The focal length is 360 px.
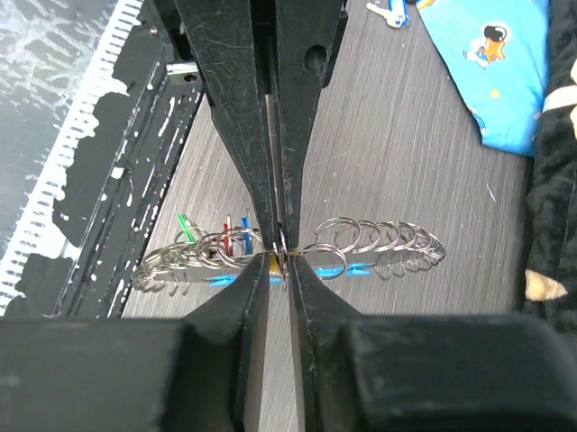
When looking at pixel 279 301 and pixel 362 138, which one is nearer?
pixel 279 301

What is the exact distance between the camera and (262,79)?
123mm

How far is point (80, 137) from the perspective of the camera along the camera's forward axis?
1.261 feet

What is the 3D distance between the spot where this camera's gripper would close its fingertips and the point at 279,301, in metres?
0.248

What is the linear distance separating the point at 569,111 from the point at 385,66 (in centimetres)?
21.4

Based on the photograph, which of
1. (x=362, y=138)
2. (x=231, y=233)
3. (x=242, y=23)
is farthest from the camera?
(x=362, y=138)

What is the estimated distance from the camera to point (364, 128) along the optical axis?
17.10 inches

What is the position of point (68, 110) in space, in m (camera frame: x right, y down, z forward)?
(-0.237, -0.121, 0.387)

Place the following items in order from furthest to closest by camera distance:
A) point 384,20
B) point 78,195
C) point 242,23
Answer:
point 384,20 > point 78,195 > point 242,23

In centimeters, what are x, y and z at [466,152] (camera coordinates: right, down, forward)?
(23.3, -8.6, 44.7)

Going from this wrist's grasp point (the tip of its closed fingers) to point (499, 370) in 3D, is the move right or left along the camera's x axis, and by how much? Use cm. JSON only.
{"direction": "right", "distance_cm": 2.2}

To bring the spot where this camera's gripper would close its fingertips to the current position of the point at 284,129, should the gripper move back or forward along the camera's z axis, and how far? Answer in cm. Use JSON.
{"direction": "back", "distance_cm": 2.4}

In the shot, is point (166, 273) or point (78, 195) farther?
point (78, 195)

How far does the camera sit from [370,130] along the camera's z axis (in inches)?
17.12

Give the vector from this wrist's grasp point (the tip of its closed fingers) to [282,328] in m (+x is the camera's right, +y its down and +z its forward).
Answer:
(0.001, 0.099, 0.234)

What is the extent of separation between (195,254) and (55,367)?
141 mm

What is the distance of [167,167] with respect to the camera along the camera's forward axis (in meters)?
0.393

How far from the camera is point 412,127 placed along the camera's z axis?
0.443m

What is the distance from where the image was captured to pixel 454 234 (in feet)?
1.401

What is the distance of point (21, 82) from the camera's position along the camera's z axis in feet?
1.263

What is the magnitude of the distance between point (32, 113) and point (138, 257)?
0.644 feet

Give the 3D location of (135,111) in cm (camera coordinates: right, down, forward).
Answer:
(-16.7, -12.3, 39.6)

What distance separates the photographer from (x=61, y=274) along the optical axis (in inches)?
14.18

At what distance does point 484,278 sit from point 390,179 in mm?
164

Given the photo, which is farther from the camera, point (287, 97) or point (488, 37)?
point (488, 37)

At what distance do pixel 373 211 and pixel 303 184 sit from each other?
0.293ft

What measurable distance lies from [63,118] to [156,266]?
307 millimetres
